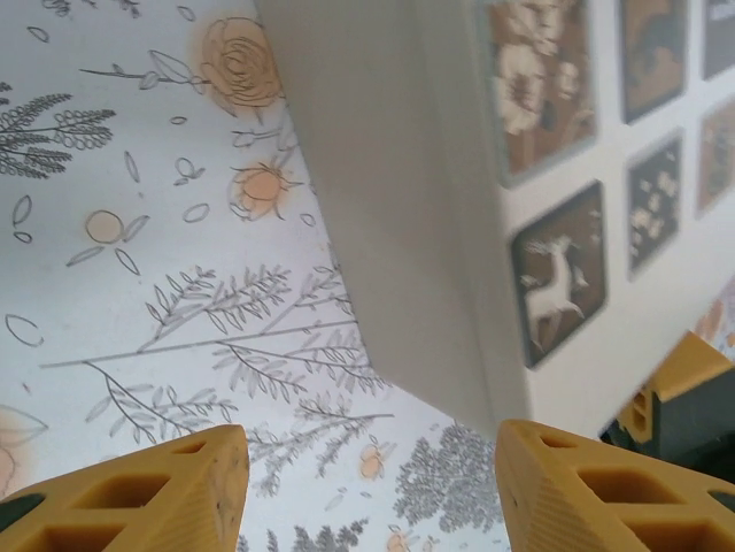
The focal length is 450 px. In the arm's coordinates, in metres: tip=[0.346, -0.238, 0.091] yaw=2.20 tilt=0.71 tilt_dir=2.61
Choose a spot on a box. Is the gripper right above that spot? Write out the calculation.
Box: at (519, 161)
Spot straight below the gripper: (229, 349)
Error right in the image ≈ 0.033 m
Error up in the image ≈ 0.057 m
Image right, in the arm's axes = (cos(yaw), sin(yaw)) = (cos(2.20), sin(2.20)) = (-0.589, 0.808)
Image up, in the arm's axes = (-sin(yaw), cos(yaw)) = (-0.808, -0.589)
Move = error right * image right + error up * image up = 0.033 * (-0.589, 0.808) + 0.057 * (-0.808, -0.589) = (-0.065, -0.007) m
Goal = tip + move = (0.346, -0.238) + (-0.065, -0.007) = (0.281, -0.245) m
Distance to move = sqrt((-0.065)^2 + (-0.007)^2) = 0.065 m
Lined up (within 0.02 m)? 0.065 >= 0.02, so no
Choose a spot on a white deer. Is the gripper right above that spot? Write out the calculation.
White deer: at (547, 301)
Spot straight below the gripper: (229, 349)
Error right in the image ≈ 0.050 m
Error up in the image ≈ 0.024 m
Image right, in the arm's axes = (cos(yaw), sin(yaw)) = (cos(2.20), sin(2.20)) = (-0.589, 0.808)
Image up, in the arm's axes = (-sin(yaw), cos(yaw)) = (-0.808, -0.589)
Move = error right * image right + error up * image up = 0.050 * (-0.589, 0.808) + 0.024 * (-0.808, -0.589) = (-0.049, 0.026) m
Goal = tip + move = (0.346, -0.238) + (-0.049, 0.026) = (0.297, -0.212) m
Distance to move = sqrt((-0.049)^2 + 0.026^2) = 0.055 m
Lined up (within 0.02 m)? 0.055 >= 0.02, so no
